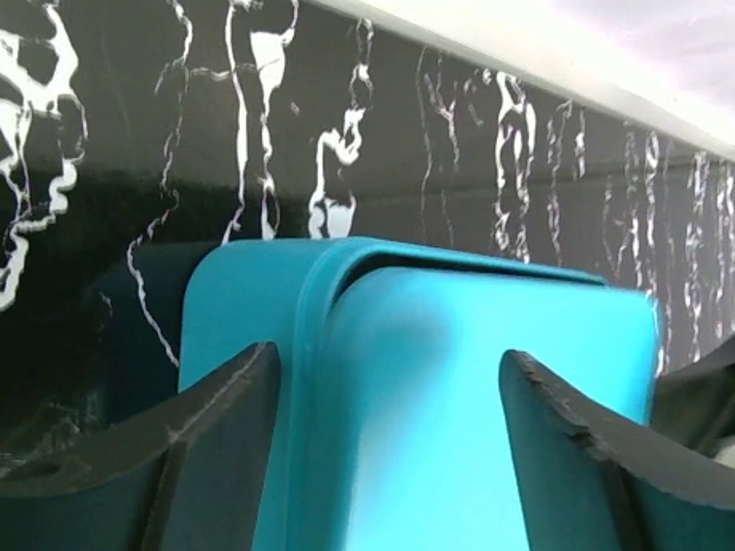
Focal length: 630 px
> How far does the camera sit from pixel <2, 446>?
approximately 6.0 in
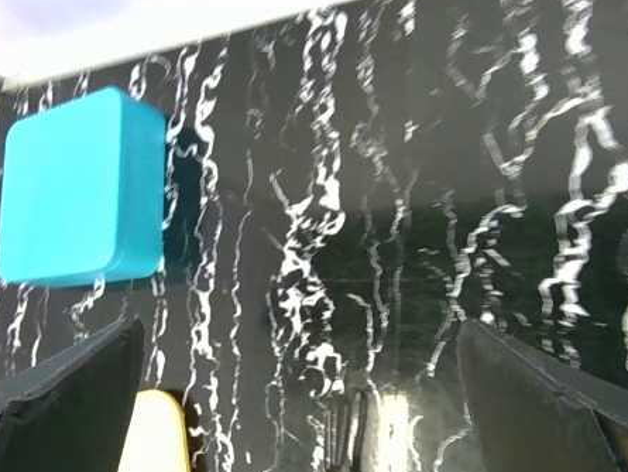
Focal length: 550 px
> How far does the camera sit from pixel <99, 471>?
approximately 4.5 in
